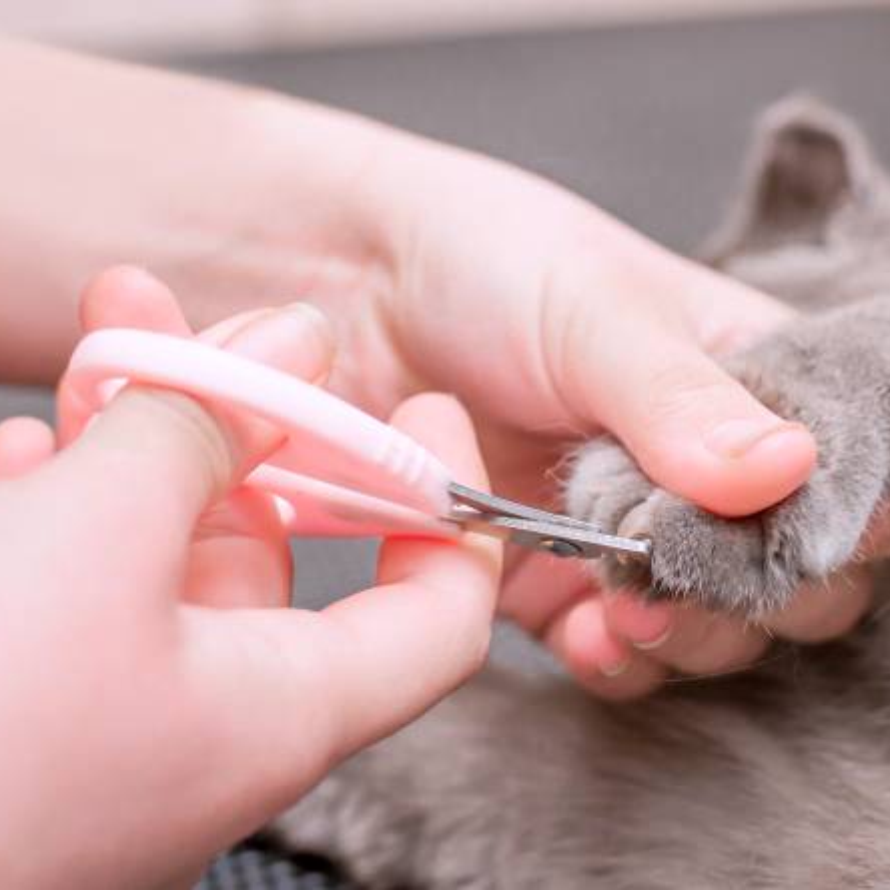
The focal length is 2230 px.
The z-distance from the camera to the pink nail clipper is 418 mm.
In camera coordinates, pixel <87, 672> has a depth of 358 mm.
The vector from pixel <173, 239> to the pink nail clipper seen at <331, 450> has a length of 210 mm.
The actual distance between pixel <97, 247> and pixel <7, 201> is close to 27 mm.
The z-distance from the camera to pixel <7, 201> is 598 mm.
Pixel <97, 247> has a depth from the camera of 602 mm.
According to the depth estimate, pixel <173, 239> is 610 mm from the camera.
